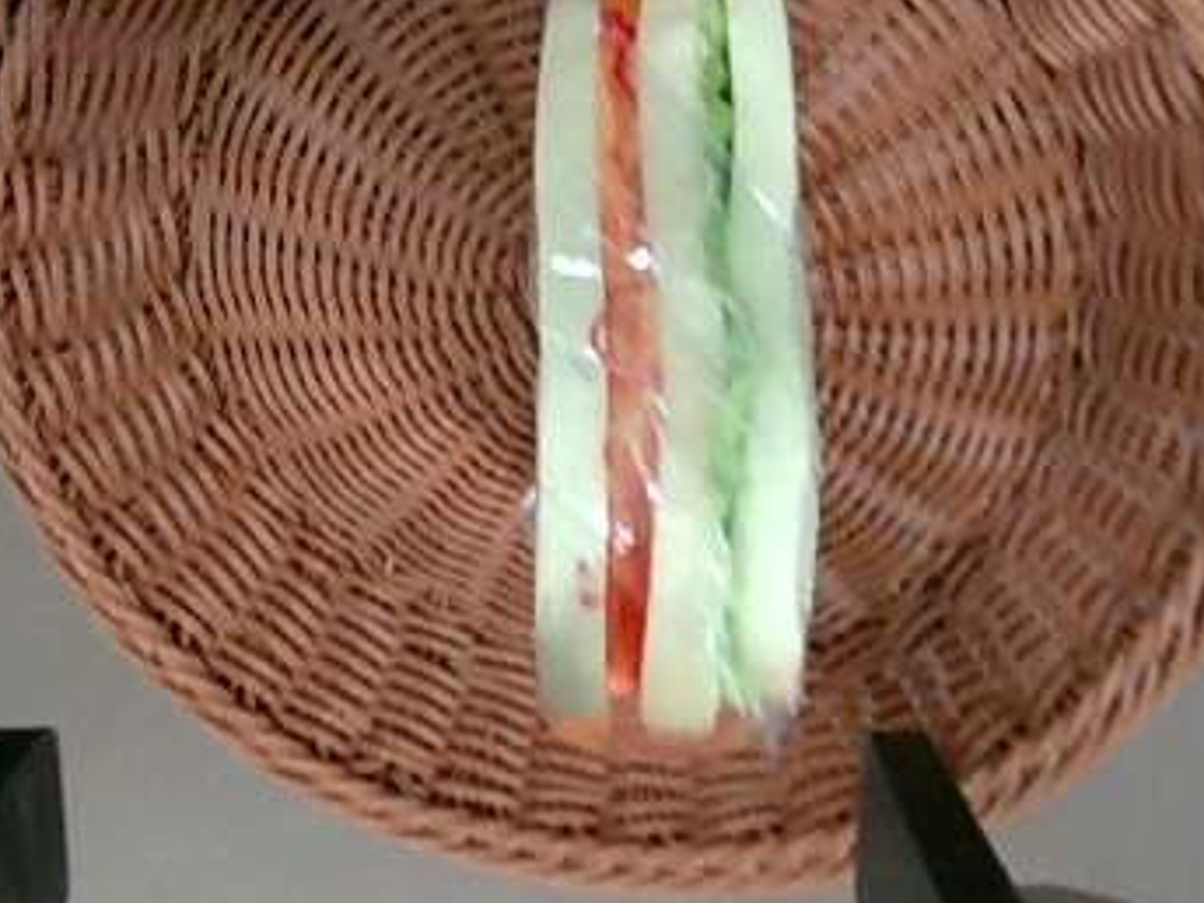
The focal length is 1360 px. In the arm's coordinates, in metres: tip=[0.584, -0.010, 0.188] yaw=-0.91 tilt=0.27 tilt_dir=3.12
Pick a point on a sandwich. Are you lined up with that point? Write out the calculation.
Sandwich: pixel (659, 404)
Going straight down, the gripper lands at: (578, 451)
Gap right in the image ~ 0.014 m
Gap up in the image ~ 0.006 m
Image right, in the arm's axes = (cos(yaw), sin(yaw)) = (cos(-0.91), sin(-0.91)) = (0.614, -0.790)
Image up, in the arm's axes = (-sin(yaw), cos(yaw)) = (0.790, 0.614)
Move = gap right * image right + gap up * image up = 0.014 * (0.614, -0.790) + 0.006 * (0.790, 0.614) = (0.013, -0.007) m
Target = tip + move = (0.584, -0.010) + (0.013, -0.007) = (0.597, -0.017) m
Length of the move = sqrt(0.013**2 + (-0.007)**2) = 0.015 m
Lined up (within 0.02 m)? 0.015 < 0.02, so yes
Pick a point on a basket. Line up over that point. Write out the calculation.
Basket: pixel (253, 162)
Going straight down, the gripper lands at: (578, 451)
Gap right in the image ~ -0.094 m
Gap up in the image ~ 0.025 m
Image right, in the arm's axes = (cos(yaw), sin(yaw)) = (cos(-0.91), sin(-0.91)) = (0.614, -0.790)
Image up, in the arm's axes = (-sin(yaw), cos(yaw)) = (0.790, 0.614)
Move = gap right * image right + gap up * image up = -0.094 * (0.614, -0.790) + 0.025 * (0.790, 0.614) = (-0.038, 0.090) m
Target = tip + move = (0.584, -0.010) + (-0.038, 0.090) = (0.546, 0.080) m
Length of the move = sqrt((-0.038)**2 + 0.090**2) = 0.098 m
Lined up before the move (within 0.02 m)? 0.098 >= 0.02, so no
